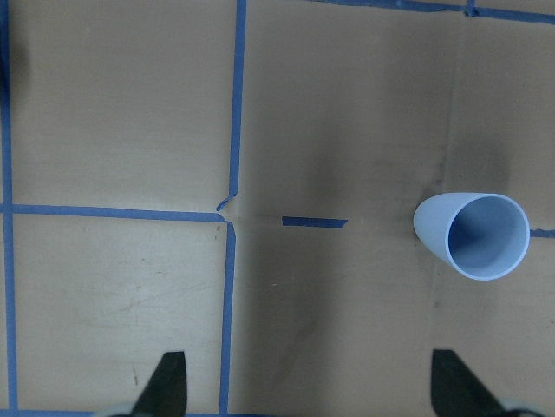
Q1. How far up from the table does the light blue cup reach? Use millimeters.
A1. 103 millimeters.

